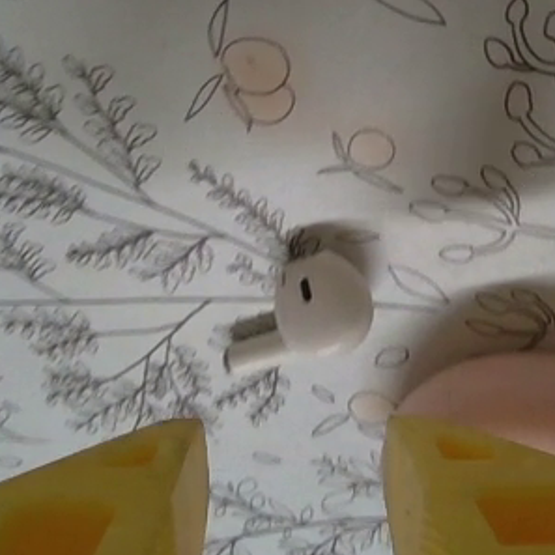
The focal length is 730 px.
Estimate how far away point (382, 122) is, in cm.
10.3
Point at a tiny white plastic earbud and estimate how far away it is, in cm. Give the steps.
Pixel: (322, 301)
Endpoints: (285, 267), (304, 355)
Size in the image = √((304 - 285)² + (355 - 267)²) = 90 px
Actual size ≈ 1.4 cm
Distance from the camera = focal length · actual size / size in the image = 730 · 1.4 / 90 = 11.4 cm
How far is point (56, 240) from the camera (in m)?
0.126
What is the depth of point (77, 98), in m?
0.110
